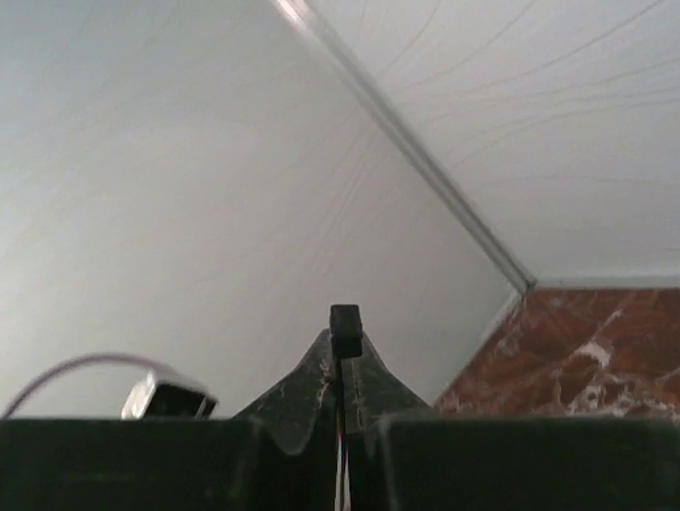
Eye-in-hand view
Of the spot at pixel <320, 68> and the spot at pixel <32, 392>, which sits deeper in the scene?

spot at pixel <320, 68>

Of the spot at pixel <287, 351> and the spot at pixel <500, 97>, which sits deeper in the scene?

spot at pixel <287, 351>

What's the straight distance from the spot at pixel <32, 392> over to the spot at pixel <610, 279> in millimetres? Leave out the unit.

848

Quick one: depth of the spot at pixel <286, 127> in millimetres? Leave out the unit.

842

